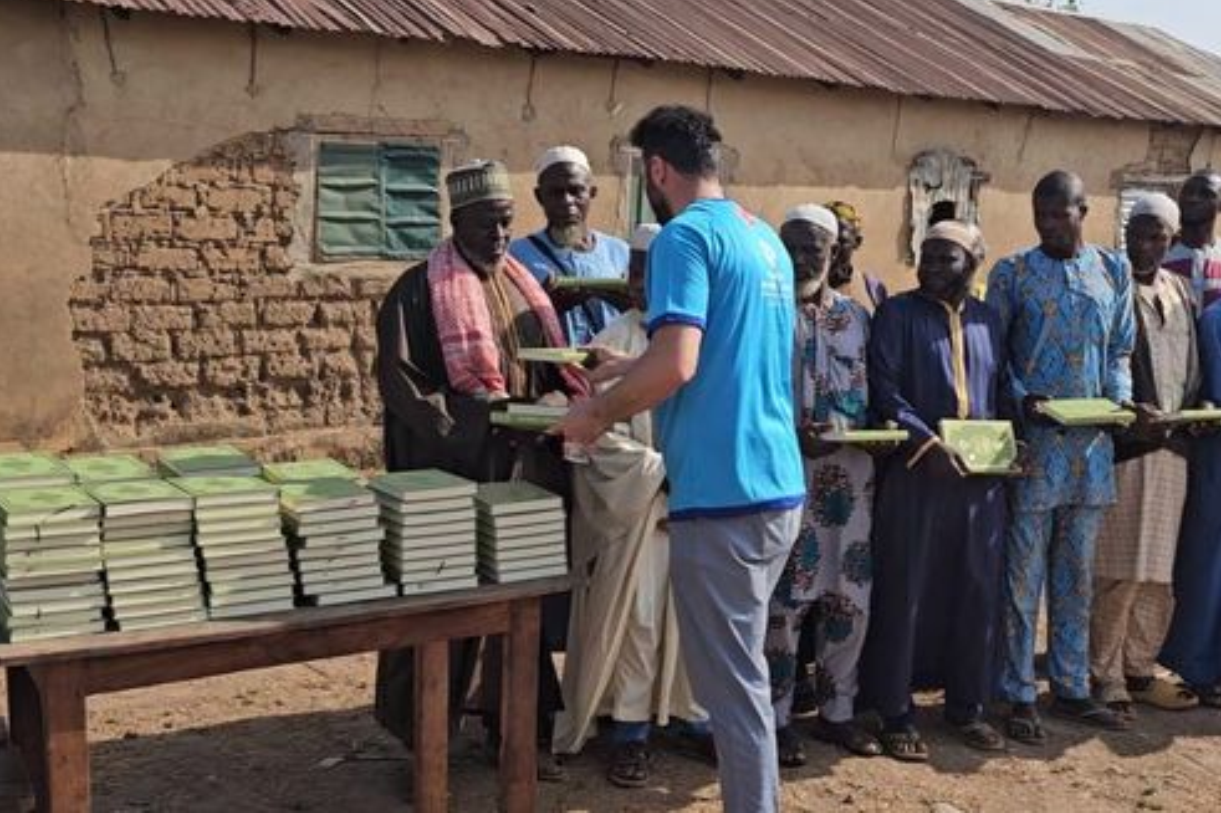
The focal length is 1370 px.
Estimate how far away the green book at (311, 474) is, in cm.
363.7
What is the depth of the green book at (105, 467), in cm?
354.9
